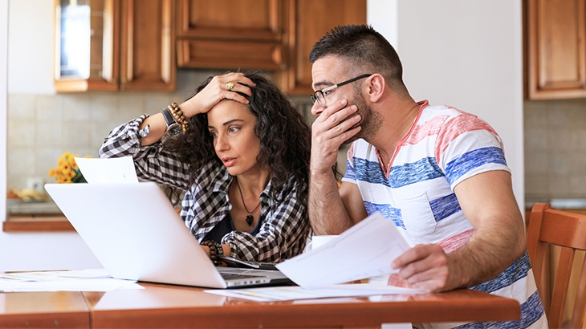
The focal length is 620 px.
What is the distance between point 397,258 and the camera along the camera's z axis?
0.84m

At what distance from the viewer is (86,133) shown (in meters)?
4.16

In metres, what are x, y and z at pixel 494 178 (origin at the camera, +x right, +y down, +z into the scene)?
(0.36, 0.02, 1.11)

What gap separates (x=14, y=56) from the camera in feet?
13.3

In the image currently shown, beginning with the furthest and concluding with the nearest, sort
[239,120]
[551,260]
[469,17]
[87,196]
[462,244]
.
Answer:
[551,260], [469,17], [239,120], [462,244], [87,196]

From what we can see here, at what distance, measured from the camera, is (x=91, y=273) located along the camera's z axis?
49.3 inches

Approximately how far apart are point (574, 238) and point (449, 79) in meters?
1.01

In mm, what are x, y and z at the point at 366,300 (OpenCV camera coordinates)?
(98, 181, 828)

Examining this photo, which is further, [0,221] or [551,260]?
[551,260]

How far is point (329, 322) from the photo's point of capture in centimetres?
79

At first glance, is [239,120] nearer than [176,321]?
No

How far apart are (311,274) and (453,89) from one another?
1.43 metres

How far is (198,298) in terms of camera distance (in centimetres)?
87

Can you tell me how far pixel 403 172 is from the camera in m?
1.35

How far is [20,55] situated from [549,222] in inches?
145

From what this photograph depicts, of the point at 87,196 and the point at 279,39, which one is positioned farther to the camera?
the point at 279,39

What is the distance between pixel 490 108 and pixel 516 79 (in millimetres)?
138

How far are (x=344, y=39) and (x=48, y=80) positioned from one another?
320 centimetres

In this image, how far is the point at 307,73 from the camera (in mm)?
4148

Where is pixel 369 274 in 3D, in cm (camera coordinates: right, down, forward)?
(11, 15, 86)

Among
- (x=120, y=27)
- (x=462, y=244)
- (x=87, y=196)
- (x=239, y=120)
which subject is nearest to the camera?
(x=87, y=196)

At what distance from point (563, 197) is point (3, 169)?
3211 millimetres

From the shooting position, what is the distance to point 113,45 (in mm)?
3875
